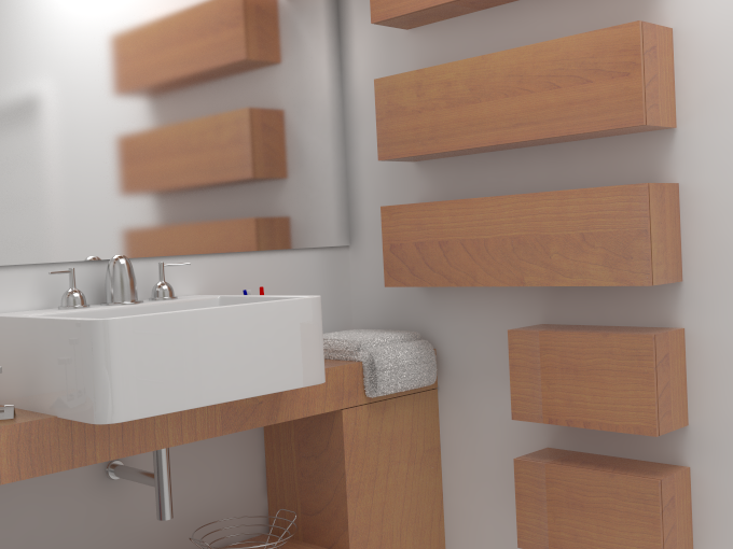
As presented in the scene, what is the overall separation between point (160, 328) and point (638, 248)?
1141 millimetres

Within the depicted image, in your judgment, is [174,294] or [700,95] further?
[174,294]

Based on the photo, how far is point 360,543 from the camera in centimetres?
273

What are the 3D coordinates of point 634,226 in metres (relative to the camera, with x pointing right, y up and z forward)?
(0.64, 0.11, 2.32)

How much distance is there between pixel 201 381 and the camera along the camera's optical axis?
211 centimetres

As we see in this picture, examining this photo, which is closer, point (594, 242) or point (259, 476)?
point (594, 242)

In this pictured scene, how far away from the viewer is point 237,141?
2874mm

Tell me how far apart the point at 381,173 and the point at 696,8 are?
1.11 metres

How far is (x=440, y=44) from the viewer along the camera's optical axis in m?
2.90

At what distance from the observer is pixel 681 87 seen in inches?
93.9

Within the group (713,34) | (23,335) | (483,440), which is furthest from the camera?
(483,440)

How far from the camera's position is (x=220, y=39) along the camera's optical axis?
9.29 feet

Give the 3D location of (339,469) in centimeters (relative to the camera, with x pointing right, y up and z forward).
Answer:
(-8, -56, 271)

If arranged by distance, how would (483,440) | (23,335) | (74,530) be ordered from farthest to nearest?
(483,440)
(74,530)
(23,335)

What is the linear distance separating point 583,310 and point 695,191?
441mm

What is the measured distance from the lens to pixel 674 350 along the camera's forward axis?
93.6 inches

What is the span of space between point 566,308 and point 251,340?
0.93 metres

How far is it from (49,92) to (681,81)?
62.7 inches

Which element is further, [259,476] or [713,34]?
[259,476]

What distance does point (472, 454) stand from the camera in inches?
115

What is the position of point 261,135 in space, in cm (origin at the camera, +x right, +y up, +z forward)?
(-32, 43, 294)

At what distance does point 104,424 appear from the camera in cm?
214

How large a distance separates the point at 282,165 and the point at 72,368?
119 cm
